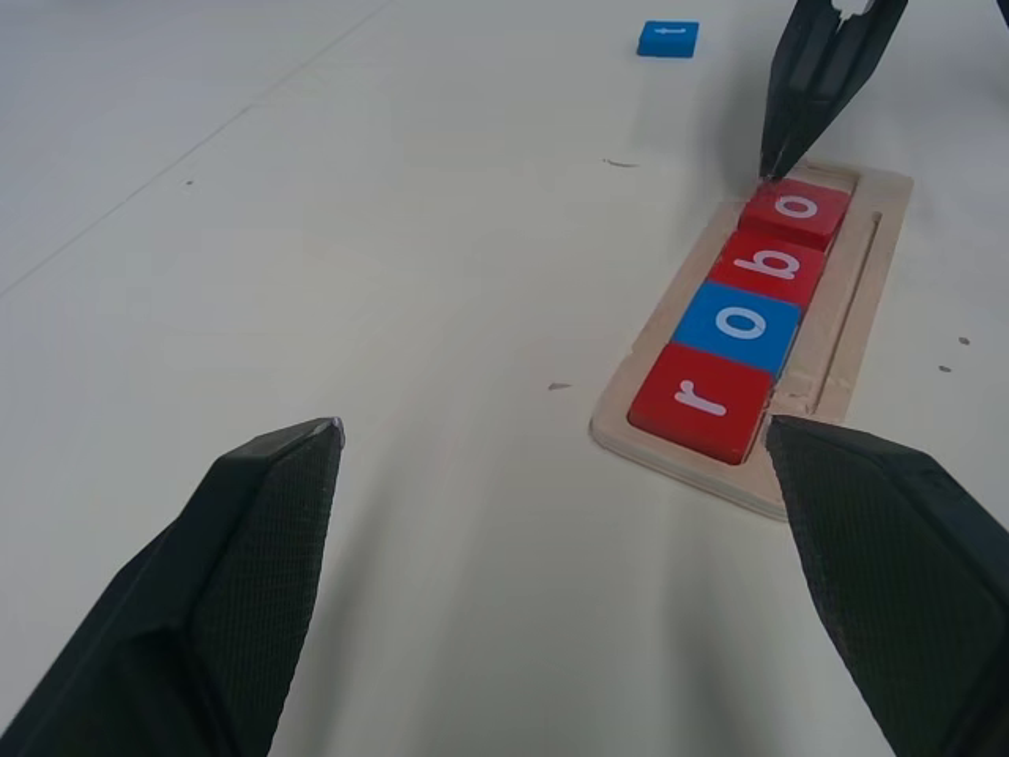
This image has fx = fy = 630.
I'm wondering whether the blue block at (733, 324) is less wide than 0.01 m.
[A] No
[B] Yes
A
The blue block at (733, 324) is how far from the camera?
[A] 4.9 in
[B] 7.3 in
B
